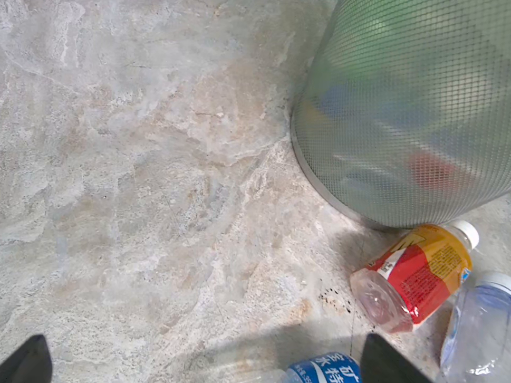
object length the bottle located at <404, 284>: 13.9 cm
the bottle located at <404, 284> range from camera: 30.1 cm
